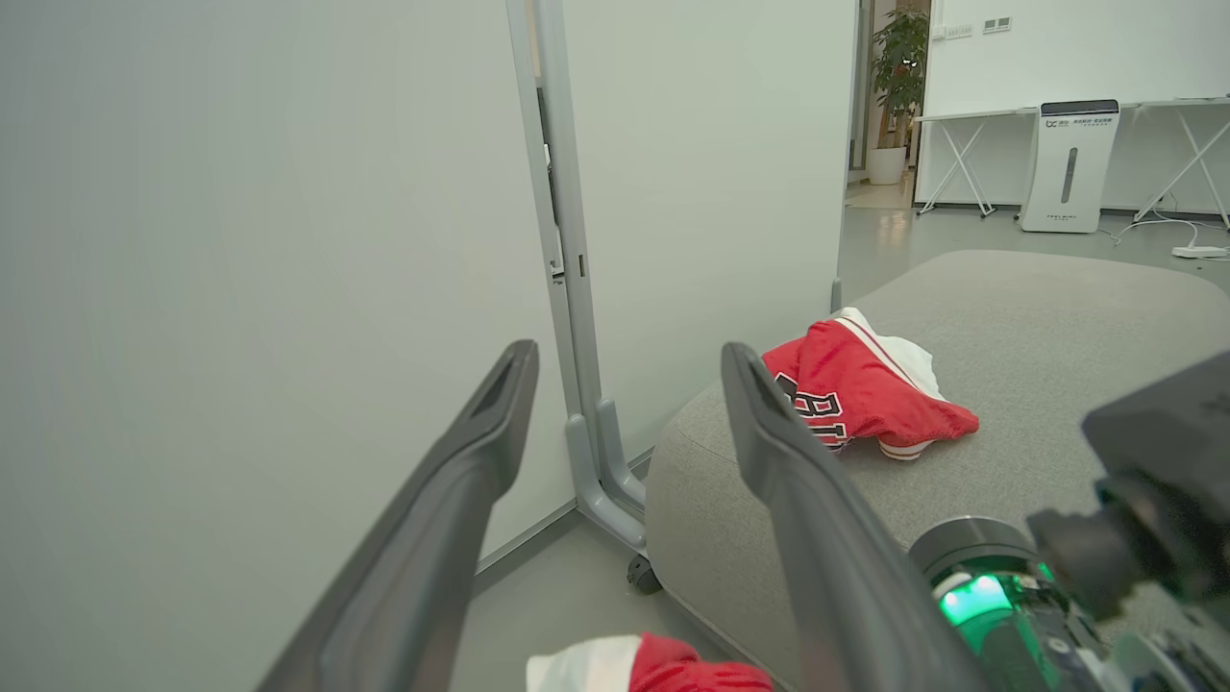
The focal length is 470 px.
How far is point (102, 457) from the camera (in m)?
0.397
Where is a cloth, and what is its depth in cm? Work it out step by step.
Pixel: (856, 378)
Edge pixels: (818, 322), (917, 456)
Apparent size = √((917 - 818)² + (456 - 322)²) = 167 px
Actual size ≈ 15.1 cm
Distance from the camera = focal length · actual size / apparent size = 470 · 15.1 / 167 = 42.5 cm
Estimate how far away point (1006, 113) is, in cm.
308.0
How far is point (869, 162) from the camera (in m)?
4.367
